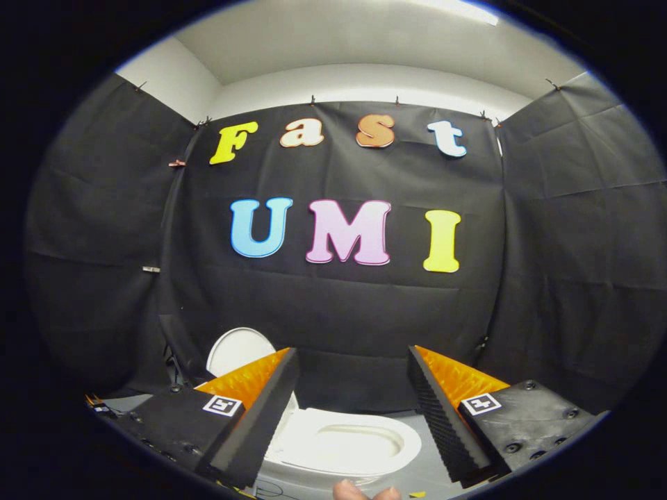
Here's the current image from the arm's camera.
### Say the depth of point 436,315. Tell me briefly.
Depth: 0.906 meters.

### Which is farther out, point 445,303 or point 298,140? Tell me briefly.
It would be point 298,140.

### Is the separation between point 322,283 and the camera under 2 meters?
yes

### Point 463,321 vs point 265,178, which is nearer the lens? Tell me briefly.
The closer one is point 463,321.

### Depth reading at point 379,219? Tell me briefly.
I'd say 0.964 meters.

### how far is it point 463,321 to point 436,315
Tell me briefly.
Best guess: 0.155 meters.

